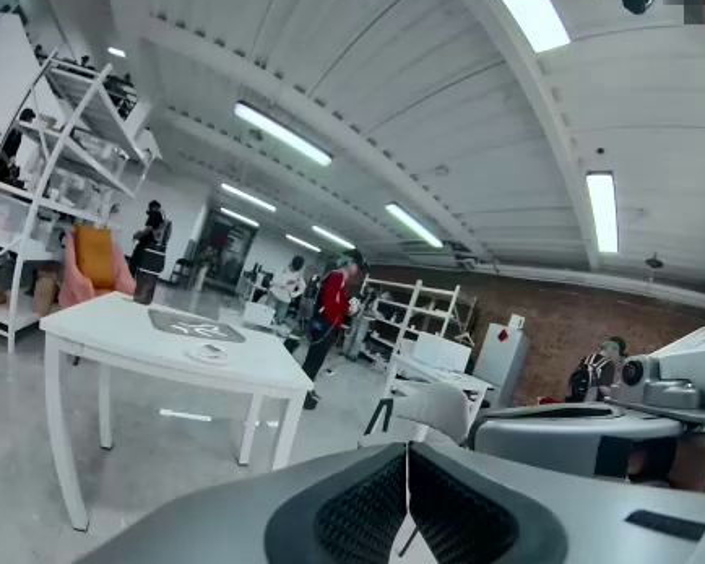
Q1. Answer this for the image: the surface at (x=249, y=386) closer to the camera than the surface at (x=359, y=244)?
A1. Yes

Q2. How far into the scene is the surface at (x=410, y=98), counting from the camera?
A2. 2.00 m

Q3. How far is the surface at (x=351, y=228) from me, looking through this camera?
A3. 5.86 m

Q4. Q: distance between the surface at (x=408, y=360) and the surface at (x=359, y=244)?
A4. 4.48 m

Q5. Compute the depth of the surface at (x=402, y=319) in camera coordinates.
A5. 5.08 m

